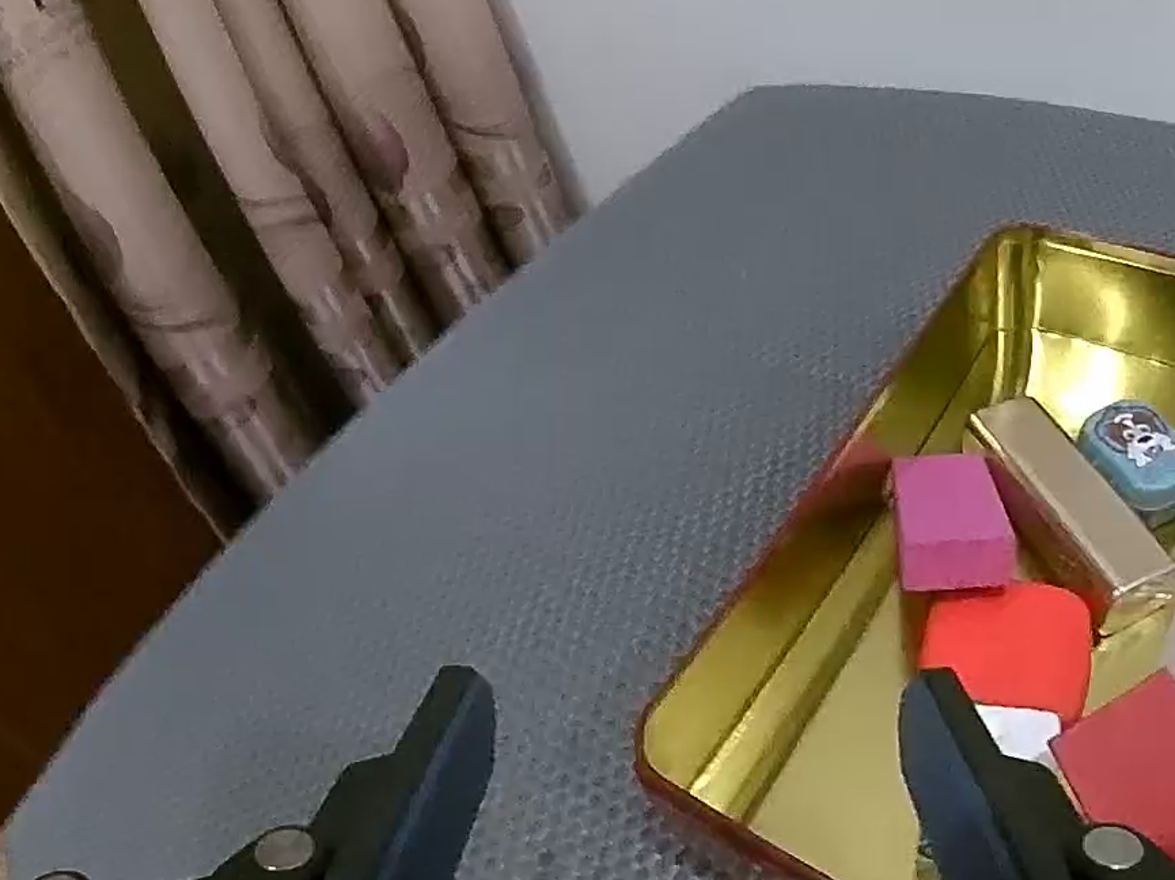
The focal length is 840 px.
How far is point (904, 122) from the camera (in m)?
0.459
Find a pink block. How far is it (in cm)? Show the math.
Position in the image: (952, 534)
Endpoints: (897, 527), (1006, 517)
Apparent size = √((1006 - 897)² + (527 - 517)²) = 109 px
Physical size ≈ 3.0 cm
Depth = focal length · physical size / apparent size = 840 · 3.0 / 109 = 23.1 cm
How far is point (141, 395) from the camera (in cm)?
55.6
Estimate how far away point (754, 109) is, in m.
0.520
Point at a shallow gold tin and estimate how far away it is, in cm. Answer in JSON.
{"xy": [770, 736], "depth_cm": 21.8}
